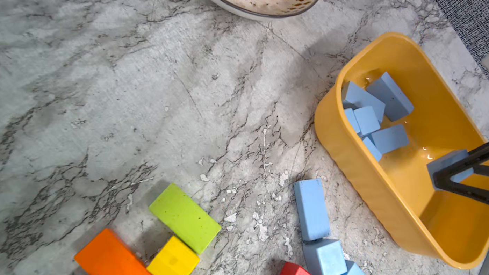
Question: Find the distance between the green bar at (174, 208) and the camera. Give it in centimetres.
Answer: 20.1 centimetres

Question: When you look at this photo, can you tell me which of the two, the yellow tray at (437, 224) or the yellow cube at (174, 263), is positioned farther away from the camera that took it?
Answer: the yellow tray

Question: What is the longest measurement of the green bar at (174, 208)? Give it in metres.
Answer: 0.057 metres

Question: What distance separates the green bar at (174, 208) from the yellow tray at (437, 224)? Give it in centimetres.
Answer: 32.4 centimetres

